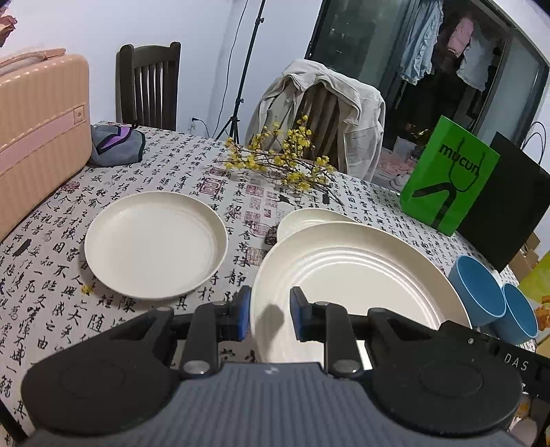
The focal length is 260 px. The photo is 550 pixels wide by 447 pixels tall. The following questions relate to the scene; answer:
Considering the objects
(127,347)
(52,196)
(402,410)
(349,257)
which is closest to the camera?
(402,410)

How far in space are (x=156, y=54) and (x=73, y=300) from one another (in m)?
0.932

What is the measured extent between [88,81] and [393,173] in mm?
3288

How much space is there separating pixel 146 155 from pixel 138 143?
0.049 m

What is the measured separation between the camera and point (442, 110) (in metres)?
2.942

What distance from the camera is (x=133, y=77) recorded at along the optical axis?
64.3cm

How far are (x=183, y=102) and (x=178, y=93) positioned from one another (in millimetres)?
103

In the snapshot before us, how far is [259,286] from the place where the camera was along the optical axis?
16.2 centimetres

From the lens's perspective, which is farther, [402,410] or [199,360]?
[199,360]

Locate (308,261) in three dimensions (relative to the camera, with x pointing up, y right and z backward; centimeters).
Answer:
(-2.6, 2.9, -20.5)

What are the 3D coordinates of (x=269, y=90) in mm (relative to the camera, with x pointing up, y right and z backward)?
(648, -14, -1076)

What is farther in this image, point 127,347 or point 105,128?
point 105,128

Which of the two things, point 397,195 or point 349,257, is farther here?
point 397,195

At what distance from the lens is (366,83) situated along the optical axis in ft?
5.653

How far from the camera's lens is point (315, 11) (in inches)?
51.62

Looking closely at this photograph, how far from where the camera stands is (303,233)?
0.206 metres

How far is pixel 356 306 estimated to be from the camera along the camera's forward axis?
0.193 metres

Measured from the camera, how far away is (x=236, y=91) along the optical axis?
1572mm

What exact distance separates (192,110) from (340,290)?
159.4 cm

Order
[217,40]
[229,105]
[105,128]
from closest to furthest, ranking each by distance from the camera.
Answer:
[105,128] → [217,40] → [229,105]

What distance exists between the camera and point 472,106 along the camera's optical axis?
8.542ft

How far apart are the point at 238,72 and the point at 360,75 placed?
3.171 feet

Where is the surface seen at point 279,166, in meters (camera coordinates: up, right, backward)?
(0.142, 0.016, -0.571)
